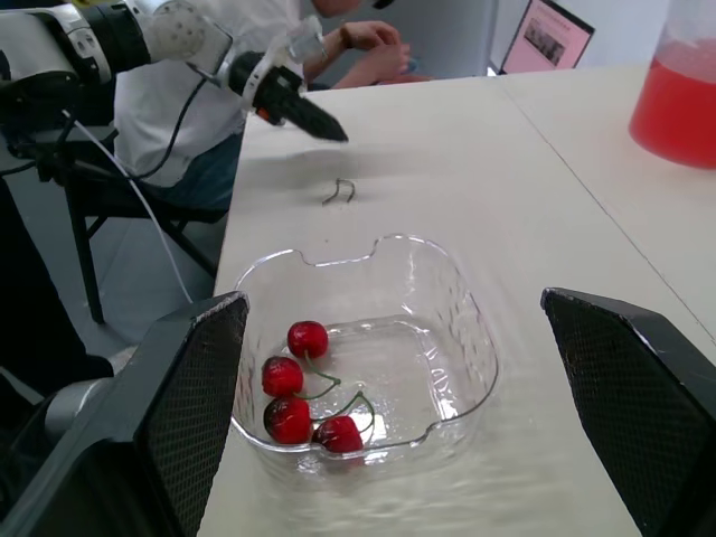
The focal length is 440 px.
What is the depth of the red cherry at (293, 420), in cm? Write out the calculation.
Actual span: about 3.0 cm
Edges: (264, 420), (310, 420)
Span in the image = 310 - 264 = 46 px
Depth = focal length * actual span / span in the image = 440 * 3.0 / 46 = 28.7 cm
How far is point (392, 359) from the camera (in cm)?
33.2
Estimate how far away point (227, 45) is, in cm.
45.8
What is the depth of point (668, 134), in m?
0.49
